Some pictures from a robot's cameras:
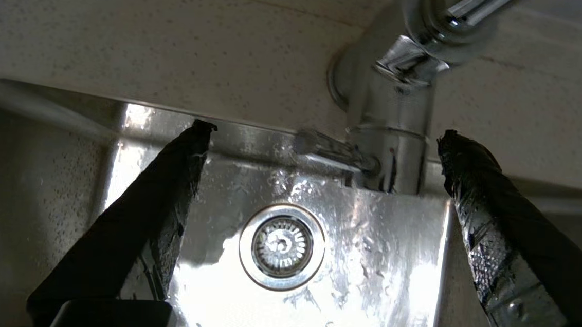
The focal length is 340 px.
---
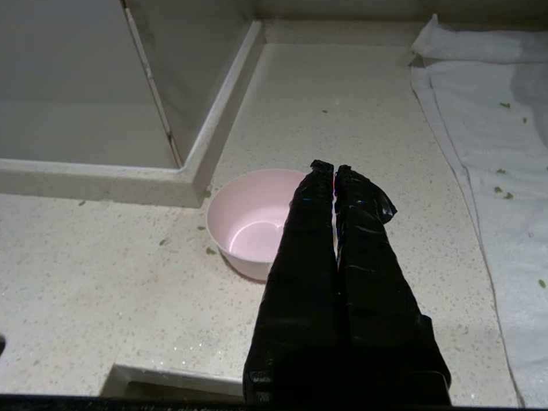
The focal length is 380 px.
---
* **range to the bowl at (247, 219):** 401mm
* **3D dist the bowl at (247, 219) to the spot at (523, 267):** 271mm
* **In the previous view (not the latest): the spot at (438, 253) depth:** 466mm
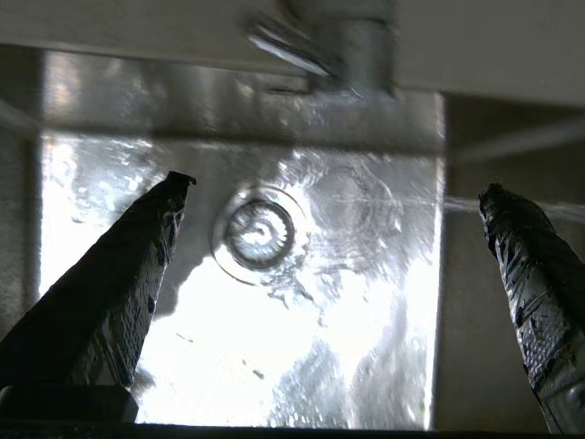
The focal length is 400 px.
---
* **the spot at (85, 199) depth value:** 428mm
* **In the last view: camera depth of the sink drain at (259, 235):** 467mm
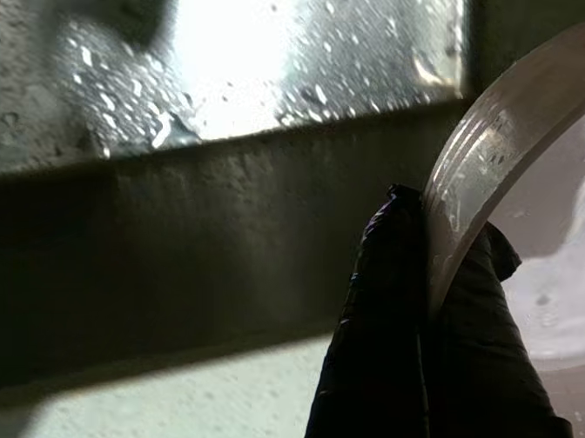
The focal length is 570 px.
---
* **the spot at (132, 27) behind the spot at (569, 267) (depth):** 245mm
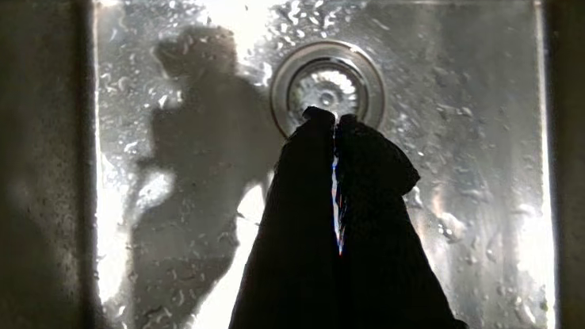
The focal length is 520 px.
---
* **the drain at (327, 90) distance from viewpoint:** 521mm
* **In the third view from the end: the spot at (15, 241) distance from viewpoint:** 402mm
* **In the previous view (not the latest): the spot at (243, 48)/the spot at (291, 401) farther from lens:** The spot at (243, 48)
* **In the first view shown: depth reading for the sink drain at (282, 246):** 449mm
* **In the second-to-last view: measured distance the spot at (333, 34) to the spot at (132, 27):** 138mm
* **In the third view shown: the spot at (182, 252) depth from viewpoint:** 451mm
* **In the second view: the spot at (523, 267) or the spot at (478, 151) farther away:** The spot at (478, 151)
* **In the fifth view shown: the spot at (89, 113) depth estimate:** 495mm
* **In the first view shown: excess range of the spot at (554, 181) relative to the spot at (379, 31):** 106mm
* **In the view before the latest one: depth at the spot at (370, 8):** 414mm
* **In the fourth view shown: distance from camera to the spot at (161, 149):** 449mm
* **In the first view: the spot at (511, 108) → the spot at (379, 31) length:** 167mm
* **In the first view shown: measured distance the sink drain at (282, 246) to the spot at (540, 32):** 351mm
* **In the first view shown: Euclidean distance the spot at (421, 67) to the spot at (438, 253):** 378mm
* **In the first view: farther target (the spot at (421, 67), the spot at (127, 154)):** The spot at (127, 154)
